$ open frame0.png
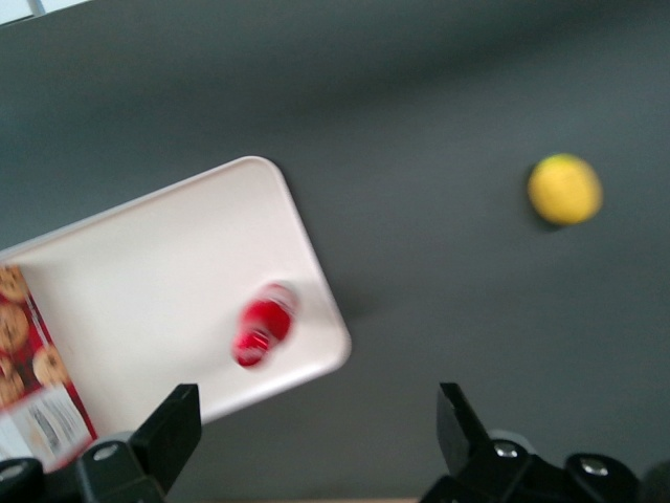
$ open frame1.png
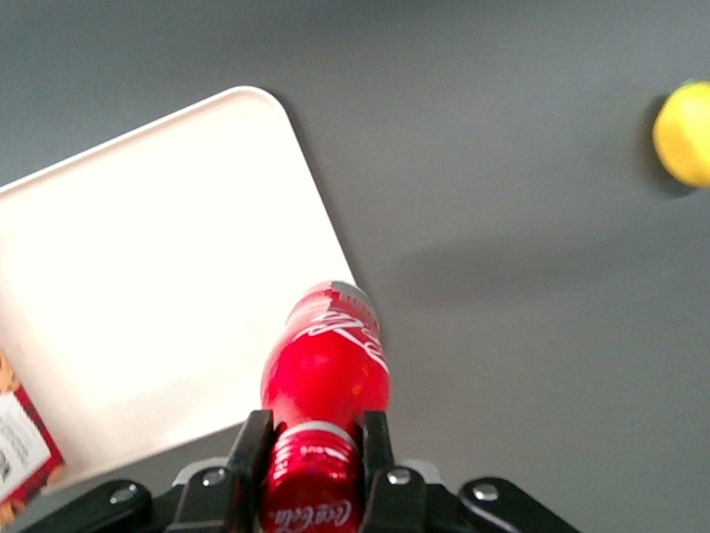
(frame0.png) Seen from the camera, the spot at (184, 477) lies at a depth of 49cm.
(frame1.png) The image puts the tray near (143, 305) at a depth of 42cm.
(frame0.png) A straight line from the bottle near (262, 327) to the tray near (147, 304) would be 19cm long.
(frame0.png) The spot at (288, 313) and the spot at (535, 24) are 45cm apart.
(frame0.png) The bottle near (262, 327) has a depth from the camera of 37cm.
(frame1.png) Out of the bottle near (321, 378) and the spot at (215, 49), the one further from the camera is the spot at (215, 49).
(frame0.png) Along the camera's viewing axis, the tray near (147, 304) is 47cm out.
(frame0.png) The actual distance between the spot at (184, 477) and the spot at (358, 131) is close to 47cm.
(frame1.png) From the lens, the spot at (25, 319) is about 42cm away.
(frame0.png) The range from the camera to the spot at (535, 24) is 49cm.
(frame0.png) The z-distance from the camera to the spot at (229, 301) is 48cm.
